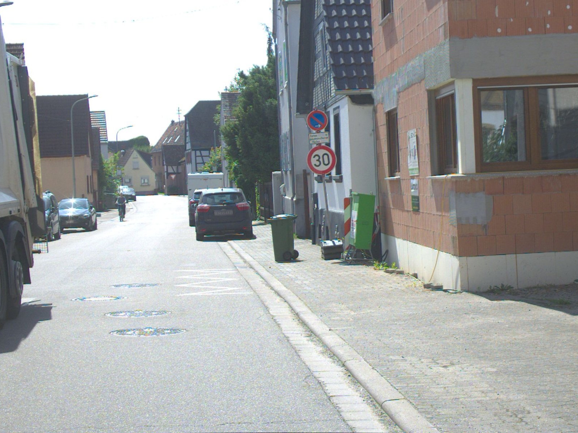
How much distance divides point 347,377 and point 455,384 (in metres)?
1.08

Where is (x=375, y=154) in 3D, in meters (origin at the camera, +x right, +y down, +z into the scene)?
(1.70, -1.22, 24.34)

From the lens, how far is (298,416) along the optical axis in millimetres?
8552

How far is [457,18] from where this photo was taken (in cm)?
1565

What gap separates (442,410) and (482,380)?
129 cm

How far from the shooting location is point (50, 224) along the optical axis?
17465mm

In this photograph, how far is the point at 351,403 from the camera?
900 centimetres

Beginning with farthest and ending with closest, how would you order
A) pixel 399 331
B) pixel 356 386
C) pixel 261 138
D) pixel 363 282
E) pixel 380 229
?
pixel 261 138, pixel 380 229, pixel 363 282, pixel 399 331, pixel 356 386

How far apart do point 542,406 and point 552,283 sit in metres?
7.67

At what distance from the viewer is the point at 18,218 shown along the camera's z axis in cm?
1449

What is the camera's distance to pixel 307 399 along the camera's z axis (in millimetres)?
9108

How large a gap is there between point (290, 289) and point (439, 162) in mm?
2889

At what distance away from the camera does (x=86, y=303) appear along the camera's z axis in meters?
17.1

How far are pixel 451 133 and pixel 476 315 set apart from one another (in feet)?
15.2

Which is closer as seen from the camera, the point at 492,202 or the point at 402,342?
the point at 402,342

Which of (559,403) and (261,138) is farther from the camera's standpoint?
(261,138)

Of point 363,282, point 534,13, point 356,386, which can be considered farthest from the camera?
point 363,282

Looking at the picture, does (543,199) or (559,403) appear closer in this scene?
(559,403)

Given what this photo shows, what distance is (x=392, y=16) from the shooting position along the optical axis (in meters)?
22.2

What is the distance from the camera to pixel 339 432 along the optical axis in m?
7.92

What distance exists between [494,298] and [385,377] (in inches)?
224

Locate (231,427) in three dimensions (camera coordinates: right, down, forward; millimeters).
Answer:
(-373, 1367, 8059)

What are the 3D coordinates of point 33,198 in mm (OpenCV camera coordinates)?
(-3232, -220, 15656)
